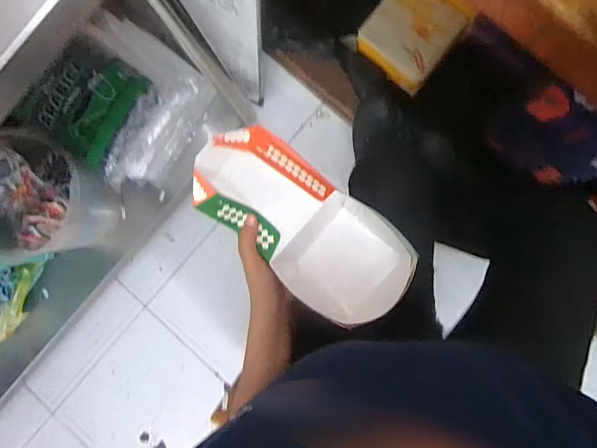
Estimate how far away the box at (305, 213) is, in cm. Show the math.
Edges: (199, 151), (399, 302)
True size: about 27.2 cm
Apparent size = sqrt((399 - 199)^2 + (302 - 151)^2) = 251 px
Focal length: about 440 px
Depth = focal length * true size / apparent size = 440 * 27.2 / 251 = 47.7 cm
